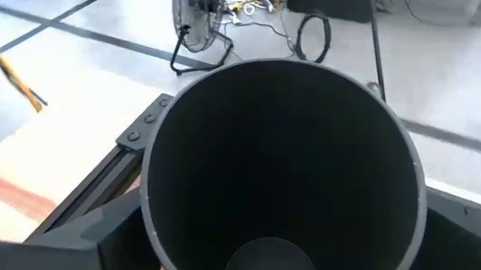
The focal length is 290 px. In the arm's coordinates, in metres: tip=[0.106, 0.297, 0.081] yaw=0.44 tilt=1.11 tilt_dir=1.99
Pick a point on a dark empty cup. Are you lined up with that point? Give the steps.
Dark empty cup: at (283, 173)
Spot straight below the gripper: (262, 259)
Gap right in the picture ≈ 0.007 m
Gap up in the picture ≈ 0.019 m
Picture right, in the arm's axes = (cos(yaw), sin(yaw)) = (cos(0.44), sin(0.44)) = (0.905, 0.426)
Picture up, in the arm's axes = (-sin(yaw), cos(yaw)) = (-0.426, 0.905)
Move = gap right × picture right + gap up × picture up = 0.007 × (0.905, 0.426) + 0.019 × (-0.426, 0.905) = (-0.002, 0.020) m
Target = tip + move = (0.106, 0.297) + (-0.002, 0.020) = (0.104, 0.317) m
Length of the move = √((-0.002)² + 0.020²) = 0.02010 m
Lined up (within 0.02 m)? 0.02010 ≥ 0.02, so no
